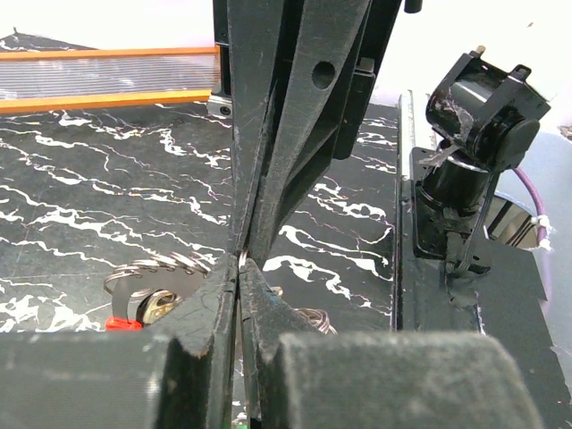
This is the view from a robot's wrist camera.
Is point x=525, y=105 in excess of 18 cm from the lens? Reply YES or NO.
YES

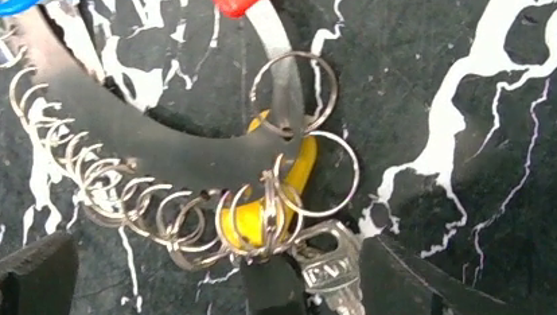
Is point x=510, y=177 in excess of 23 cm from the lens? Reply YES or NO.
NO

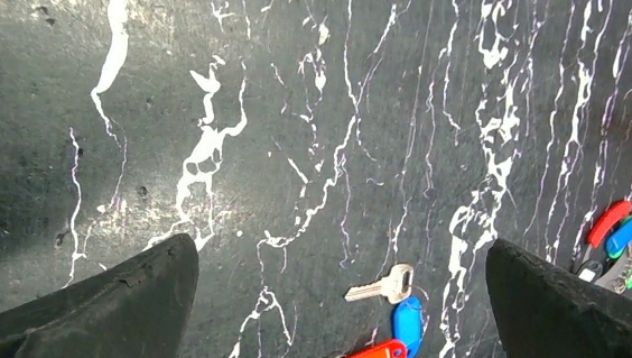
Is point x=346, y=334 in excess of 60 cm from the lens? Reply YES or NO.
NO

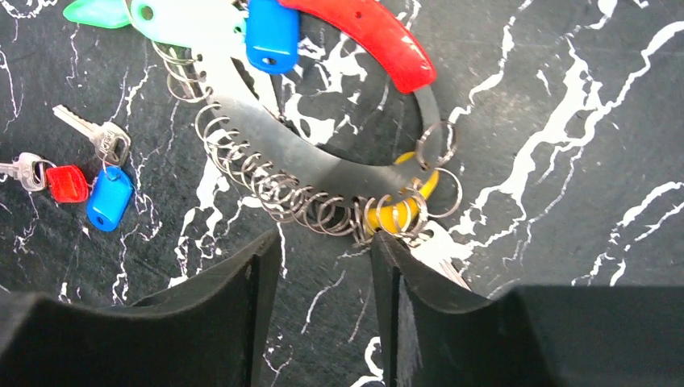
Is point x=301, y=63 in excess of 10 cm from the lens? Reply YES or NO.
YES

